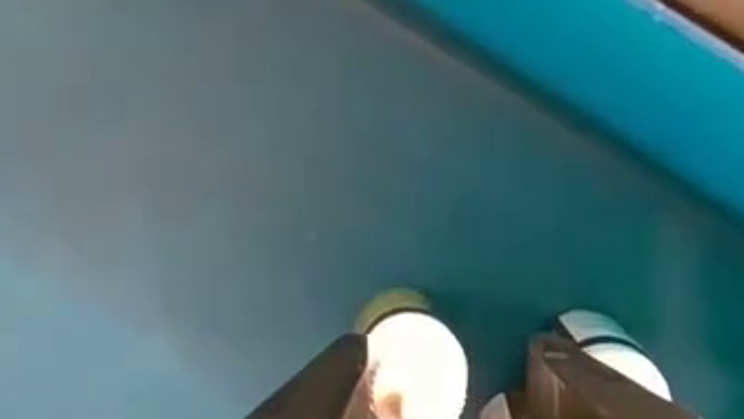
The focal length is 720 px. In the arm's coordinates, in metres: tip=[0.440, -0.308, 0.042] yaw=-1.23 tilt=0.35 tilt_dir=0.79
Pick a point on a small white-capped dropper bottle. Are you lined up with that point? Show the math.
Small white-capped dropper bottle: at (413, 371)
Spot straight below the gripper: (453, 357)
Gap right in the image ~ -0.006 m
Gap up in the image ~ -0.002 m
Image right, in the arm's axes = (cos(yaw), sin(yaw)) = (cos(-1.23), sin(-1.23)) = (0.334, -0.942)
Image up, in the arm's axes = (-sin(yaw), cos(yaw)) = (0.942, 0.334)
Move = gap right * image right + gap up * image up = -0.006 * (0.334, -0.942) + (-0.002) * (0.942, 0.334) = (-0.004, 0.005) m
Target = tip + move = (0.440, -0.308) + (-0.004, 0.005) = (0.436, -0.303) m
Length of the move = sqrt((-0.004)**2 + 0.005**2) = 0.006 m
Lined up (within 0.02 m)? 0.006 < 0.02, so yes
